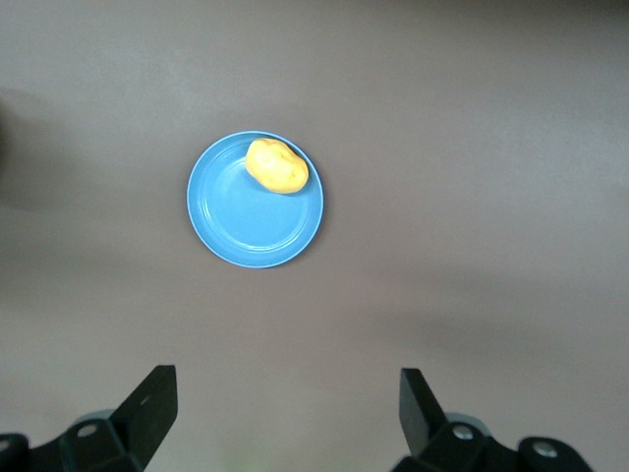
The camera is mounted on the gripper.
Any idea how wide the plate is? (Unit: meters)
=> 0.200
